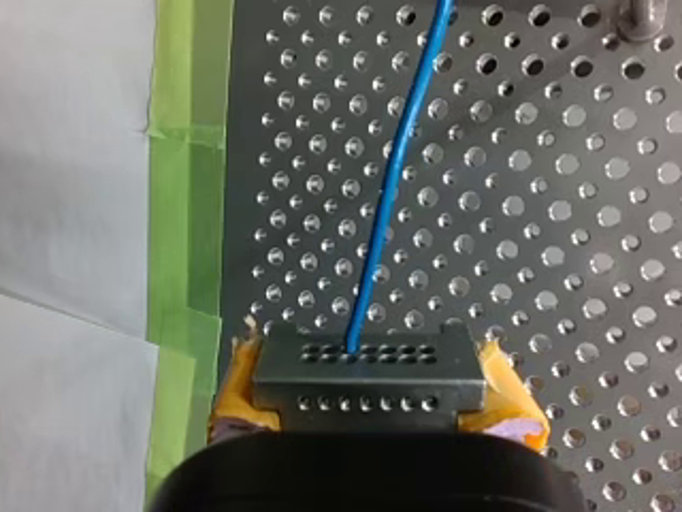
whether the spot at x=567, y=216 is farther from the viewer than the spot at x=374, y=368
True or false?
true
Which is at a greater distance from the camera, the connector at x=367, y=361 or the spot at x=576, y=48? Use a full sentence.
Of the connector at x=367, y=361 and the spot at x=576, y=48, the one with the larger depth is the spot at x=576, y=48.
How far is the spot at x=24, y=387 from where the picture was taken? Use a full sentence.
In camera coordinates, the spot at x=24, y=387 has a depth of 0.439 meters.
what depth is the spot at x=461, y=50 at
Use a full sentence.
The z-distance from the camera to the spot at x=461, y=50 is 0.288 meters.
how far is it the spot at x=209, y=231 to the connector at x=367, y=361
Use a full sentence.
distance from the spot at x=209, y=231 to the connector at x=367, y=361 is roughly 0.247 meters
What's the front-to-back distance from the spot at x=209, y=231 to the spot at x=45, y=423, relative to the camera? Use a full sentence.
From the camera, the spot at x=45, y=423 is more distant than the spot at x=209, y=231 by 0.081 meters.
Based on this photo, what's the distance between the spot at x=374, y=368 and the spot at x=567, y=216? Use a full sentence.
distance from the spot at x=374, y=368 to the spot at x=567, y=216 is roughly 0.186 meters
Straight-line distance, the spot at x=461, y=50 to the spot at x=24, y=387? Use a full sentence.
In the real scene, the spot at x=461, y=50 and the spot at x=24, y=387 are separated by 0.356 meters, point to point.
